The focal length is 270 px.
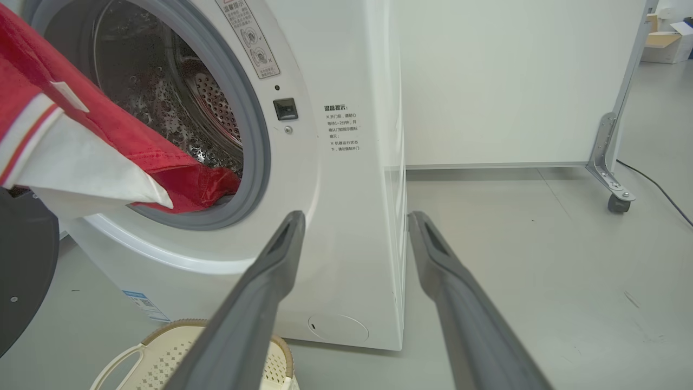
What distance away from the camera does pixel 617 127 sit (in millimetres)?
669

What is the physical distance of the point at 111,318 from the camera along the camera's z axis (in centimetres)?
64.1

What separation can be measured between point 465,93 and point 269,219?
644 mm

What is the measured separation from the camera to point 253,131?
277 millimetres

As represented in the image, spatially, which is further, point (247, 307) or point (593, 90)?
point (593, 90)

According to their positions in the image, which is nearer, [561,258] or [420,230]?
[420,230]

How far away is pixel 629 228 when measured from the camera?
63.0 centimetres

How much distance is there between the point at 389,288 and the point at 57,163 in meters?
0.355

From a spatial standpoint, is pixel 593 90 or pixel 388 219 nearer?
pixel 388 219

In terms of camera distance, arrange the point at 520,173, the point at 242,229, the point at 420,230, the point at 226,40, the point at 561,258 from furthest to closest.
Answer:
the point at 520,173, the point at 561,258, the point at 242,229, the point at 226,40, the point at 420,230

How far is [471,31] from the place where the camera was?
629 mm

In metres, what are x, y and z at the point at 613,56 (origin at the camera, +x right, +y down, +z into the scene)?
(0.626, -0.320, 0.584)

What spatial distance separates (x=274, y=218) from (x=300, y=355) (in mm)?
310

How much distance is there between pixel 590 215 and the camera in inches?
27.11

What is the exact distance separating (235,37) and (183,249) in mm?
340

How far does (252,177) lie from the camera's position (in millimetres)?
312

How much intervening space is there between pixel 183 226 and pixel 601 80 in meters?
0.956

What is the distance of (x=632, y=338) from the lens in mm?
431

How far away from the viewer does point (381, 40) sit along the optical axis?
22.9 centimetres

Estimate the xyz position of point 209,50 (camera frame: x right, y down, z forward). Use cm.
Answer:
(-12.1, -12.9, 23.7)

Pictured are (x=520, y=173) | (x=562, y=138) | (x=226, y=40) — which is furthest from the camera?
(x=520, y=173)

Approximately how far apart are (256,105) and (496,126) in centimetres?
73.2

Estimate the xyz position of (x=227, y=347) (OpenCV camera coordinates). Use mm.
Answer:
(-25, 33, 57)
